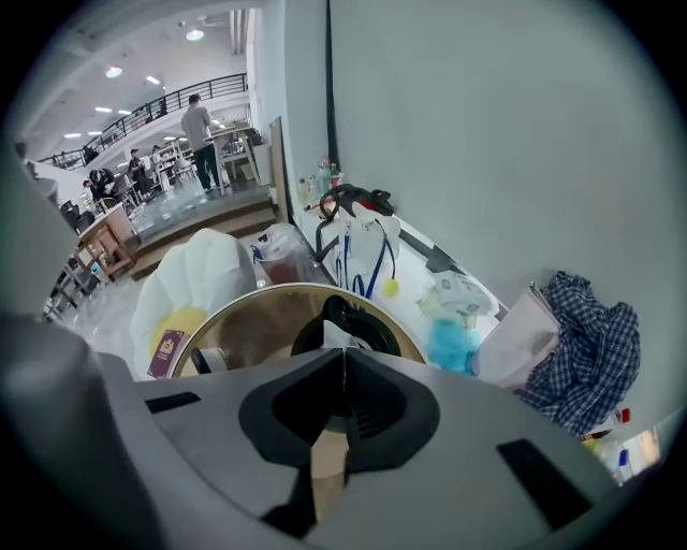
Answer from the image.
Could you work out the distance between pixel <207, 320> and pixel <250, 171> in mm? 2816 mm
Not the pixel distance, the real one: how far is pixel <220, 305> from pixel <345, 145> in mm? 965 mm
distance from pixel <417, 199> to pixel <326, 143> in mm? 767 mm
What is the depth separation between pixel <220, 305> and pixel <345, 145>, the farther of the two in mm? 262 mm
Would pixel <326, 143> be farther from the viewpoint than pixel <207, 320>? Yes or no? yes
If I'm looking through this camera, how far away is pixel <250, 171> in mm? 2206 mm
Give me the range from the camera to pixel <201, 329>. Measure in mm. 331 mm
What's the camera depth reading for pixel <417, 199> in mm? 496 mm
